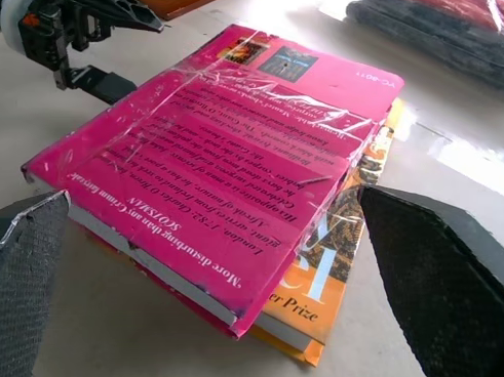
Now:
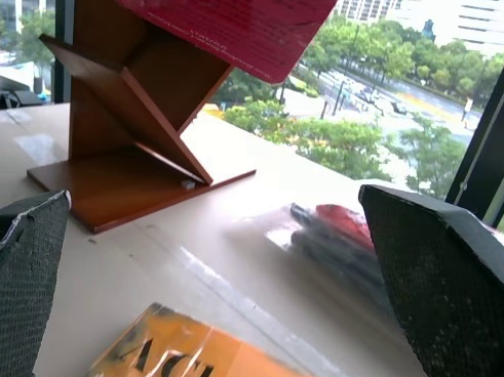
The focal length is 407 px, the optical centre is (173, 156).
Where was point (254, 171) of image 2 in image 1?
out of view
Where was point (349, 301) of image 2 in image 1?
[402, 53]
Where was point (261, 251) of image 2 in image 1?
[319, 23]
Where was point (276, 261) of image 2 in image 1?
[334, 29]
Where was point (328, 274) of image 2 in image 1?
[382, 35]
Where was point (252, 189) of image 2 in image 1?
out of view
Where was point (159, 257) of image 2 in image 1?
hidden
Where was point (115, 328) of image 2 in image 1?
hidden
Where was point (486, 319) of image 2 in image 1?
on the gripper
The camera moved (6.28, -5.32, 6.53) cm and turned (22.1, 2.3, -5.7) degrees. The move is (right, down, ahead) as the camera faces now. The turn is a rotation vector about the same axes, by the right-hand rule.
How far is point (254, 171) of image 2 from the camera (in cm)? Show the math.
In image 1: out of view, so can't triangulate
Estimated depth ≈ 61.7 cm
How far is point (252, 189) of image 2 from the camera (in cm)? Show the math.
In image 1: out of view, so can't triangulate
Estimated depth ≈ 57.5 cm
